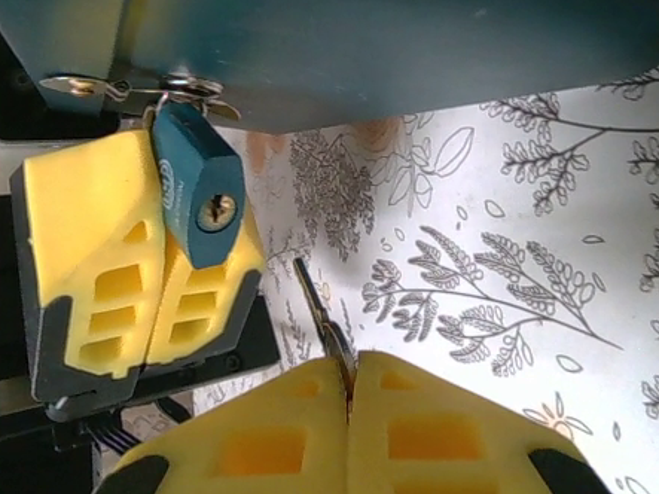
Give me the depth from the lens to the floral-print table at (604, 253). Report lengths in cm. 10.8
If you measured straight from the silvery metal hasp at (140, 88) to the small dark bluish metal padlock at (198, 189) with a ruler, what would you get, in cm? 2.6
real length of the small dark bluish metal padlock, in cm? 3.2
